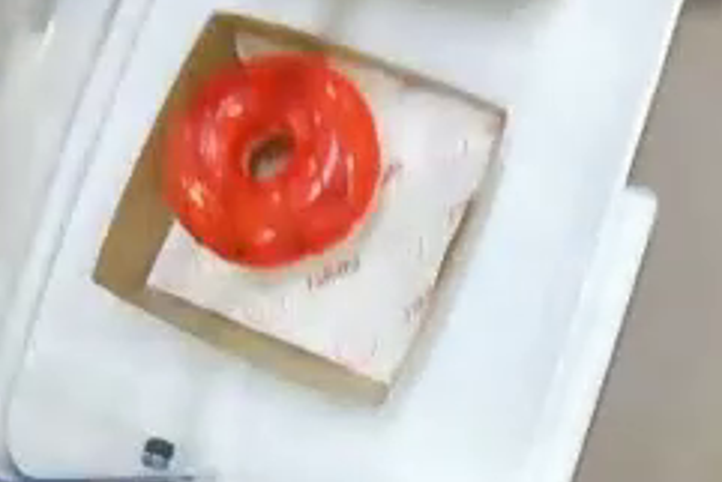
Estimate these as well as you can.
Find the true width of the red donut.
91 mm.

